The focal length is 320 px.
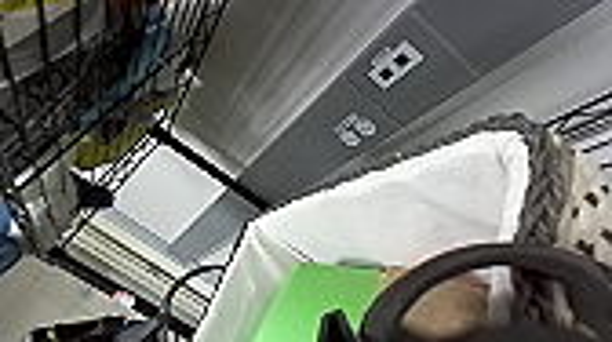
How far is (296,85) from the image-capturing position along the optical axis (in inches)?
22.19

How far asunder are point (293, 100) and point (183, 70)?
0.712 feet

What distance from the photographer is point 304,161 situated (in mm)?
644

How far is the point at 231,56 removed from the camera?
58.3 cm

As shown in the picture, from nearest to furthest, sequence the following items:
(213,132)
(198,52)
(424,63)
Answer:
(424,63) < (198,52) < (213,132)

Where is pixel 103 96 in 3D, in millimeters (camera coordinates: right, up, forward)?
(-234, 94, 384)

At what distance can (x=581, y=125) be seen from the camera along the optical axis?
405 mm

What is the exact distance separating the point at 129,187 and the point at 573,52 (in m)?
1.304

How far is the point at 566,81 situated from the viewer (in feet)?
1.270

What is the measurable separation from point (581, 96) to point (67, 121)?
2.000 ft

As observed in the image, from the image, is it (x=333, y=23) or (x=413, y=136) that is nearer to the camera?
(x=333, y=23)

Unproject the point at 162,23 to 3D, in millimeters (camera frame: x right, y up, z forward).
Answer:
(-168, 187, 393)

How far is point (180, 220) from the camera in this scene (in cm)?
124.2

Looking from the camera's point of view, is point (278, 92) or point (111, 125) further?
point (278, 92)

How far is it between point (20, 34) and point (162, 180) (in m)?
0.893

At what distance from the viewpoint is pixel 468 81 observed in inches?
15.21

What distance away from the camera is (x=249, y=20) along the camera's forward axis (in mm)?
512
